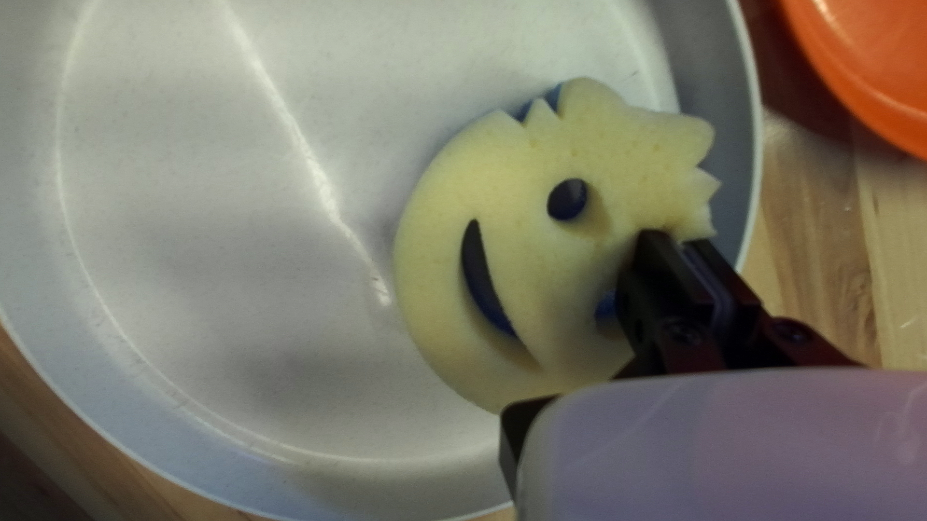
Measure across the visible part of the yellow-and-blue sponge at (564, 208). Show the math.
Actual size: about 10.2 cm
Edges: (447, 384), (633, 106)
Apparent size = sqrt((633 - 447)^2 + (384 - 106)^2) = 334 px
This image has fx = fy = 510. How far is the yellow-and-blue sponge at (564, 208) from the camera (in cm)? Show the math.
Distance from the camera = focal length * actual size / apparent size = 510 * 10.2 / 334 = 15.6 cm
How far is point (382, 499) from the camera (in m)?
0.23
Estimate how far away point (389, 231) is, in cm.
18.9
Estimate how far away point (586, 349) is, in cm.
16.1
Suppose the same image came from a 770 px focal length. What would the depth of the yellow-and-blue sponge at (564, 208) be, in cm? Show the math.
Distance from the camera = focal length * actual size / apparent size = 770 * 10.2 / 334 = 23.5 cm
